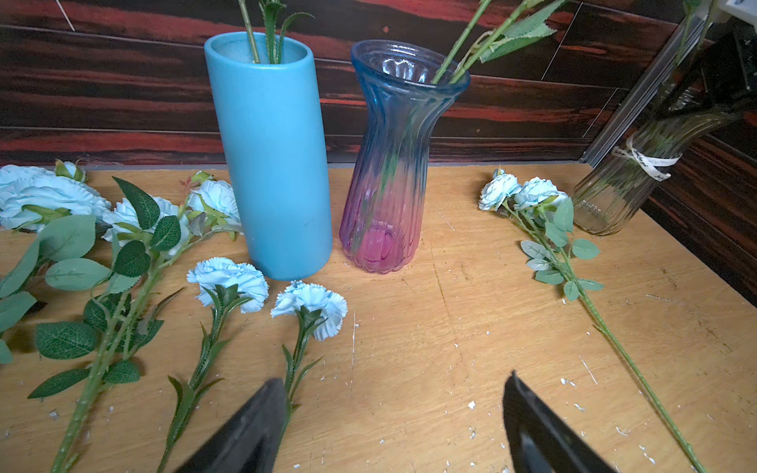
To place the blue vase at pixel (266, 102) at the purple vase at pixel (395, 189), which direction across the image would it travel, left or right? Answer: right
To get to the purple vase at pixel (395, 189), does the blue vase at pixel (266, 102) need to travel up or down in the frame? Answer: down
